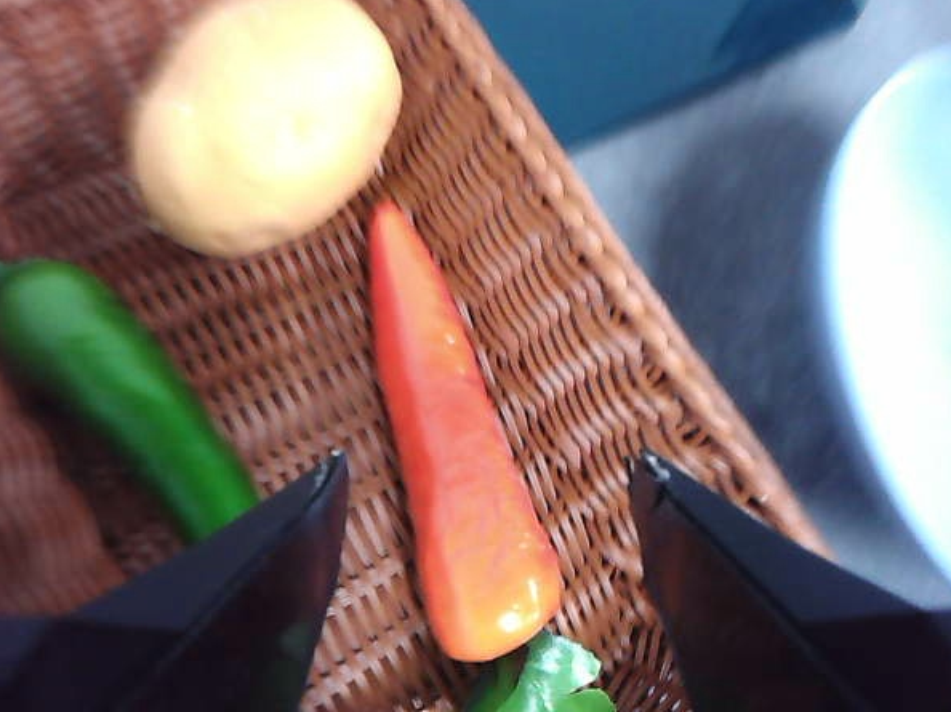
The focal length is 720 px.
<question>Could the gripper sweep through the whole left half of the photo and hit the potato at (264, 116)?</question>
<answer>Yes.</answer>
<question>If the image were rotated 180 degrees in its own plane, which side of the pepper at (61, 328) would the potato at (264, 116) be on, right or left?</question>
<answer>Left.</answer>
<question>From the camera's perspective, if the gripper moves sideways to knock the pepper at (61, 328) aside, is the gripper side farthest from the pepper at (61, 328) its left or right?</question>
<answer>Right.</answer>
